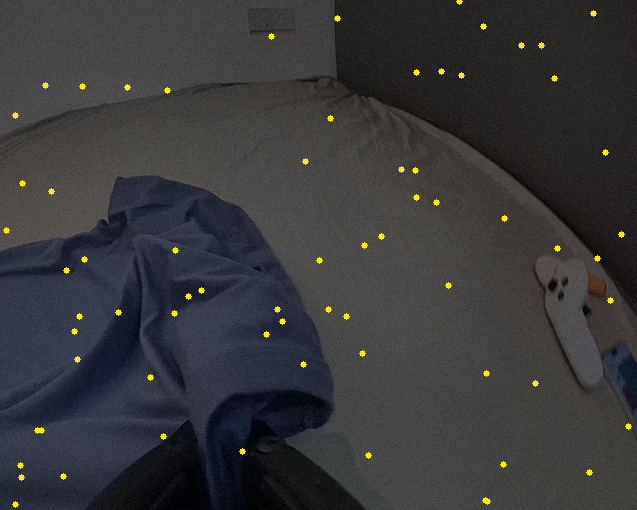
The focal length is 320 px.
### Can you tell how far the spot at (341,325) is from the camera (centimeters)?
27.0 cm

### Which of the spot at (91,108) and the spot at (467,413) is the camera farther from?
the spot at (91,108)

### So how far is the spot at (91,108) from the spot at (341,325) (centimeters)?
125.4 cm

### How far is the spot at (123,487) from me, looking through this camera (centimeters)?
5.2 cm

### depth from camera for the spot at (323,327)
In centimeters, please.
26.6 cm

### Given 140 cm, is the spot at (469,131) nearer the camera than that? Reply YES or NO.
YES

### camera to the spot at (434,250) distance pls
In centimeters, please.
36.5 cm

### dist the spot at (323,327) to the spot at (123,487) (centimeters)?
22.0 cm

